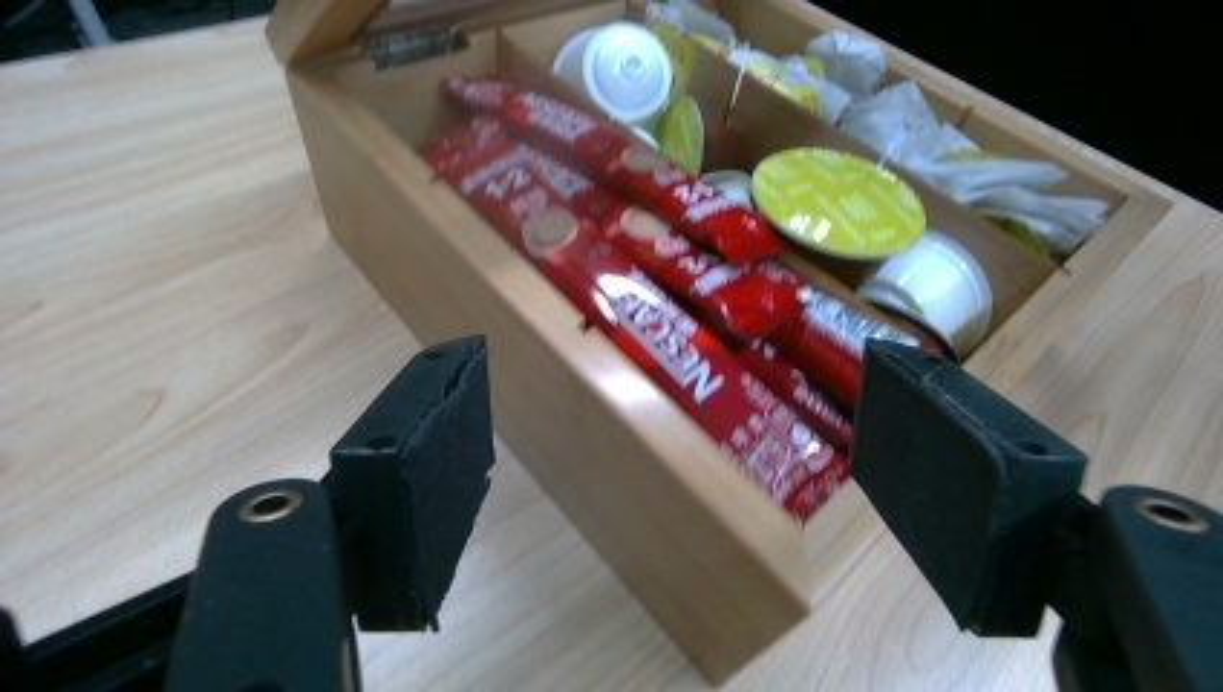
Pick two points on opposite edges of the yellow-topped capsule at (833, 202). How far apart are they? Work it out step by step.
Real size ≈ 5.2 cm
Opposite edges: (759, 165), (913, 242)
Size in pixels = √((913 − 759)² + (242 − 165)²) = 172 px
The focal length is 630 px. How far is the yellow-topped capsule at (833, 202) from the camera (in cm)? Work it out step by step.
Distance from the camera = focal length × real size ÷ size in pixels = 630 × 5.2 ÷ 172 = 19.0 cm
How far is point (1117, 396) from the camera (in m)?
0.269
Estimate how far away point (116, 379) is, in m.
0.210
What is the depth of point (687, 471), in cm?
13.3
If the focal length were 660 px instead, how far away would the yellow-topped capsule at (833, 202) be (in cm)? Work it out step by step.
Distance from the camera = focal length × real size ÷ size in pixels = 660 × 5.2 ÷ 172 = 20.0 cm
